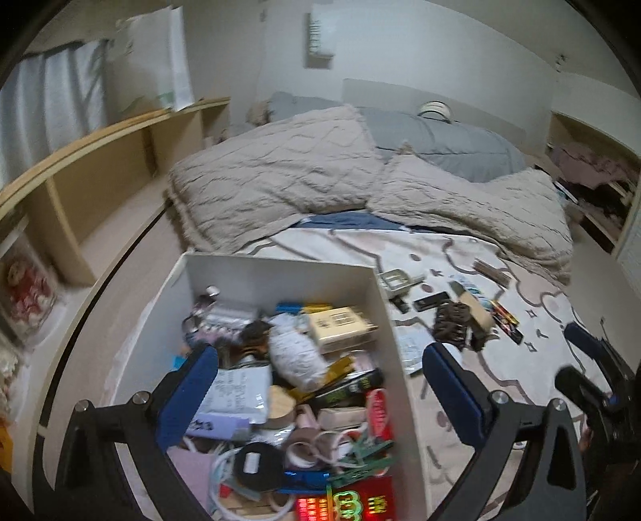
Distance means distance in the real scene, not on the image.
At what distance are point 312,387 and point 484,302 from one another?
0.359 meters

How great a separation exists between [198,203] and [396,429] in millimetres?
530

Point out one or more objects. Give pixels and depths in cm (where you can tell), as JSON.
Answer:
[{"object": "beige carton", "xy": [340, 322], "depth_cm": 28.1}, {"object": "box", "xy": [383, 327], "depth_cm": 26.5}, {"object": "black round lid", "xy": [256, 463], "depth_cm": 15.8}, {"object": "white pouch", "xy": [236, 395], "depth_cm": 21.3}, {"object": "red pack", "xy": [345, 503]}]

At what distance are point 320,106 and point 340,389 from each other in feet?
2.892

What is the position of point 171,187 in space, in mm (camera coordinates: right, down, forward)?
(-406, -242, 562)

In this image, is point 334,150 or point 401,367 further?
point 334,150

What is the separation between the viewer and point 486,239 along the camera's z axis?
519 millimetres

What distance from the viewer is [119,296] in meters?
0.372

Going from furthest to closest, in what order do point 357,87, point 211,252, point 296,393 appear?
point 357,87, point 211,252, point 296,393

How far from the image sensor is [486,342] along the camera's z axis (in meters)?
0.343

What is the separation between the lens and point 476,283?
44.8cm

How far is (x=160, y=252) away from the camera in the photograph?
48.1 cm

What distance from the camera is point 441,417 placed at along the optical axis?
25.5cm

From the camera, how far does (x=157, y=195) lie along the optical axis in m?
0.655

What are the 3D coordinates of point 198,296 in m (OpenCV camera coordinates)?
(-0.180, 0.032, 0.337)

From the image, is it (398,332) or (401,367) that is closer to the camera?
(401,367)

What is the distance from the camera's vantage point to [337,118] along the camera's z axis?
680 millimetres

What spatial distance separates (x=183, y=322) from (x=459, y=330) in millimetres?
405
